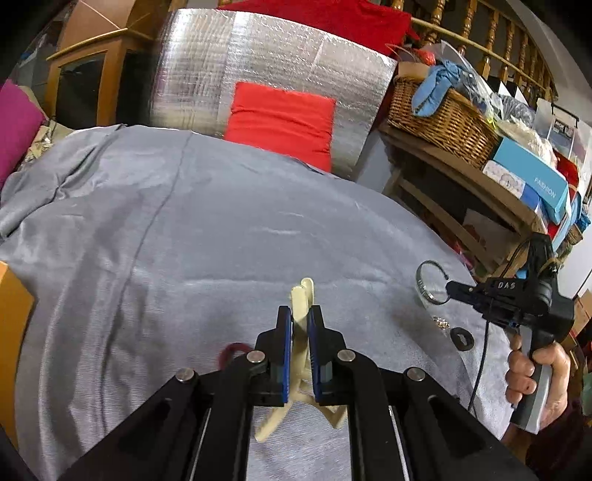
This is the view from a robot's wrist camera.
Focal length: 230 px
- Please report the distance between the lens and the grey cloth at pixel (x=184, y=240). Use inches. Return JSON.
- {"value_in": 11.6}
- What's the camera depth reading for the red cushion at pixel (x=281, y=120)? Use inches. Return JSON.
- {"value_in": 27.9}
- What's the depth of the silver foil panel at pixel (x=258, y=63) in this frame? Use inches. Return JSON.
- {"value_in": 25.5}
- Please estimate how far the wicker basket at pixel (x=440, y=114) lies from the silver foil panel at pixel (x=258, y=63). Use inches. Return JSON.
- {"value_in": 27.0}
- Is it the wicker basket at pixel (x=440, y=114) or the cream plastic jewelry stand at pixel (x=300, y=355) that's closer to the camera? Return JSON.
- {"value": "cream plastic jewelry stand"}
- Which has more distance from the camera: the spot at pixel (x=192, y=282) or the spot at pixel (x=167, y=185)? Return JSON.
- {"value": "spot at pixel (x=167, y=185)"}
